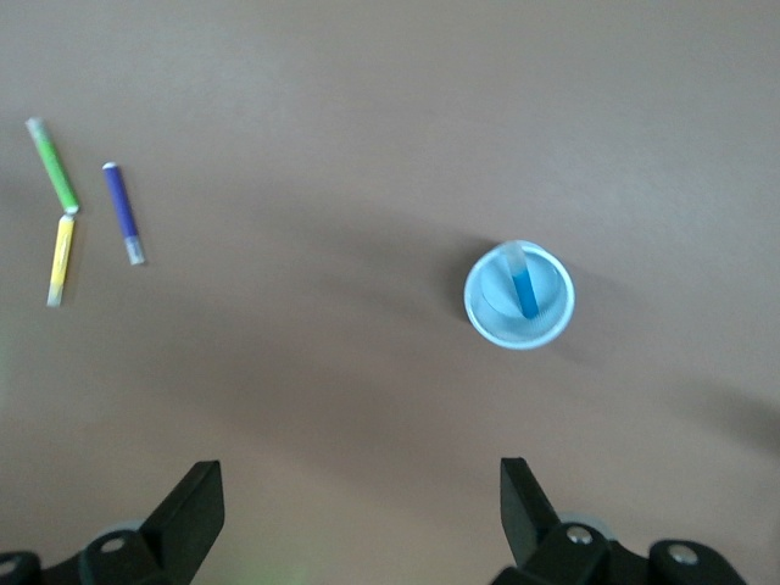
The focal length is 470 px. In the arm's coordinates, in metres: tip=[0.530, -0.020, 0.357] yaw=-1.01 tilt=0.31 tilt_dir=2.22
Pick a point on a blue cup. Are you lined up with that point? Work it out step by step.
Blue cup: pixel (496, 317)
Spot straight below the gripper: (468, 320)
Gap right in the image ≈ 0.019 m
Gap up in the image ≈ -0.009 m
Image right, in the arm's axes = (cos(yaw), sin(yaw)) = (cos(-1.01), sin(-1.01)) = (0.532, -0.847)
Image up, in the arm's axes = (-sin(yaw), cos(yaw)) = (0.847, 0.532)
Move = gap right × image right + gap up × image up = 0.019 × (0.532, -0.847) + (-0.009) × (0.847, 0.532) = (0.002, -0.021) m
Goal = tip + move = (0.530, -0.020) + (0.002, -0.021) = (0.532, -0.041) m
Distance to move = √(0.002² + (-0.021)²) = 0.021 m
Lined up (within 0.02 m)? 0.021 ≥ 0.02, so no
